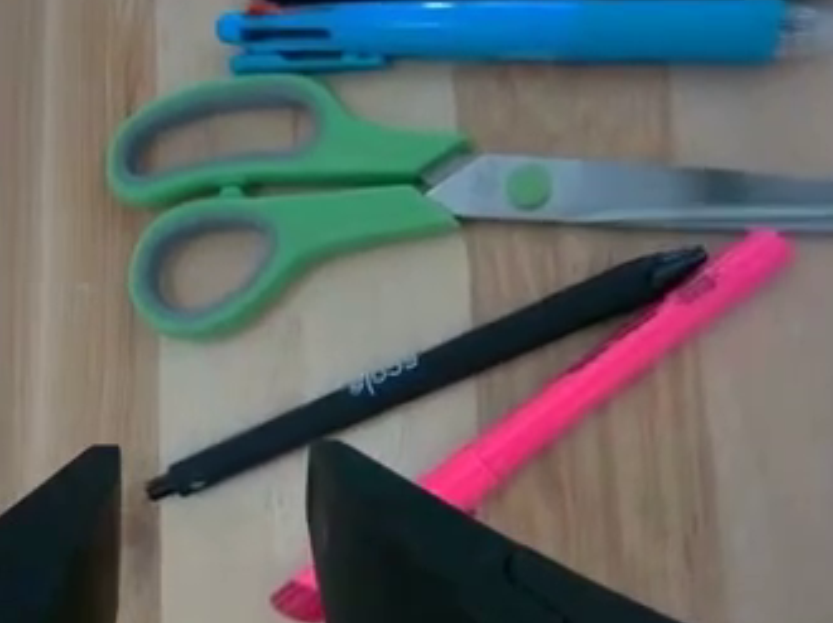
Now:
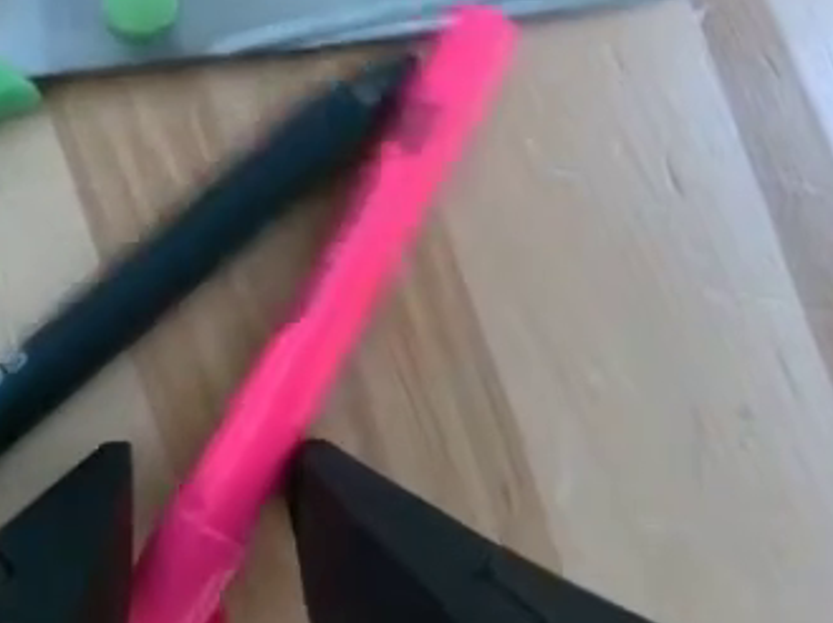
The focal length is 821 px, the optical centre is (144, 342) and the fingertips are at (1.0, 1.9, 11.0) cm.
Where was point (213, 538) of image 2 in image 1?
[482, 469]
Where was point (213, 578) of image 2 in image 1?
[476, 487]
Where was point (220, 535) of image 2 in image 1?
[486, 470]
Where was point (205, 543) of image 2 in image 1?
[477, 470]
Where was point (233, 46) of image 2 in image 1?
[580, 219]
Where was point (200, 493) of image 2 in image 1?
[487, 456]
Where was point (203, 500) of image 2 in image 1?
[486, 460]
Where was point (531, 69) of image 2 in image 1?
[804, 265]
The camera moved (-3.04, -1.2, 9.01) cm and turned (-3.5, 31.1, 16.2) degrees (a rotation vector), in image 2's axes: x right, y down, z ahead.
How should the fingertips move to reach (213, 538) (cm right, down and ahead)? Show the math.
Match in image 1: (482, 469)
Lens distortion: small
With the camera's turn undone = (482, 469) rotated by (3.5, -31.1, -16.2) degrees = (36, 380)
Shift in x = 36 - 213 = -177 px
Pixels from centre = 36 - 144 = -108 px
Depth = (focal length × move right - pixels from centre × move ahead) / shift = (821 × (-3.04) - (-108) × 9.01) / (-177) = (-2495.84 - (-973.08)) / (-177) = -1522.76 / (-177) = 8.6 cm
Right of the camera = (x - centre x) × depth / focal length = (213 - 144) × 8.6 / 821 = 0.7 cm
Down from the camera = (y - centre y) × depth / focal length = (538 - 342) × 8.6 / 821 = 2.1 cm
Offset = (right, down, depth) - fingertips = (0.7, 2.1, 8.6) - (1.0, 1.9, 11.0) = (-0.3, 0.2, -2.4) cm
Between the fingers? yes
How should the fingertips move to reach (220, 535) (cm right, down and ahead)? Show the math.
Match in image 1: (486, 470)
Lens distortion: small
With the camera's turn undone = (486, 470) rotated by (3.5, -31.1, -16.2) degrees = (40, 379)
Shift in x = 40 - 220 = -180 px
Pixels from centre = 40 - 144 = -104 px
Depth = (focal length × move right - pixels from centre × move ahead) / shift = (821 × (-3.04) - (-104) × 9.01) / (-180) = (-2495.84 - (-937.04)) / (-180) = -1558.8 / (-180) = 8.7 cm
Right of the camera = (x - centre x) × depth / focal length = (220 - 144) × 8.7 / 821 = 0.8 cm
Down from the camera = (y - centre y) × depth / focal length = (535 - 342) × 8.7 / 821 = 2.0 cm
Offset = (right, down, depth) - fingertips = (0.8, 2.0, 8.7) - (1.0, 1.9, 11.0) = (-0.2, 0.1, -2.3) cm
Between the fingers? yes
